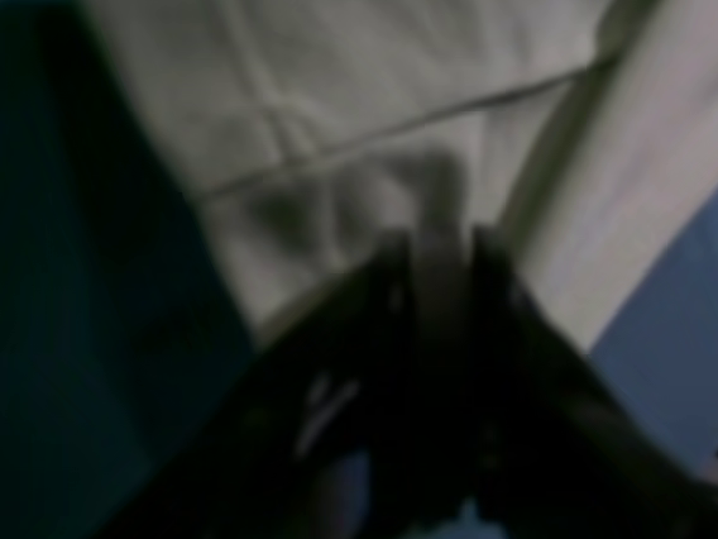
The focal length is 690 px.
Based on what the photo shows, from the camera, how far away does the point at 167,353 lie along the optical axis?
136mm

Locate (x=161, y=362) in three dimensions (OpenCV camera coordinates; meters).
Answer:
(-0.037, 0.018, 0.136)

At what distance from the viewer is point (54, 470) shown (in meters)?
0.13

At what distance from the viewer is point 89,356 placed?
13.0cm

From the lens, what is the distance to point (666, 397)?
9.57 inches

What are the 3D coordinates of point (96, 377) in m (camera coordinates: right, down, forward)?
(-0.047, 0.020, 0.130)

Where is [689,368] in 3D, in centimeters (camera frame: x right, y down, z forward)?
(12.8, 3.8, 25.1)

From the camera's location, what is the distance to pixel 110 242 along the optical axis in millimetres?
131

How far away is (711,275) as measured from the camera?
257mm

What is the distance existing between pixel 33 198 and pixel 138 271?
0.068 ft

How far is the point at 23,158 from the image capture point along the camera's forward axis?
0.12m

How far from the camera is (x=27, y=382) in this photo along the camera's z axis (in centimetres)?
12.3

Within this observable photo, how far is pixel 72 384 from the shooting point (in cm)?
12.8
